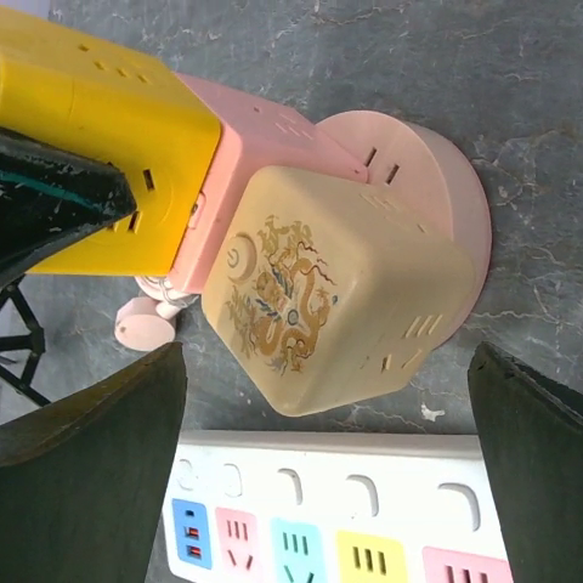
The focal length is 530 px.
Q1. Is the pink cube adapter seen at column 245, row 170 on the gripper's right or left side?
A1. In the photo, the pink cube adapter seen at column 245, row 170 is found to the left of the gripper.

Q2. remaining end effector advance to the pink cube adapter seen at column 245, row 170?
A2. Ignoring sideways offset, the pink cube adapter seen at column 245, row 170 is ahead of the fingertips along the approach axis by 5 centimetres.

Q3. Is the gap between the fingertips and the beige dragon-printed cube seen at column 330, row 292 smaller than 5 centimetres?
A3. yes

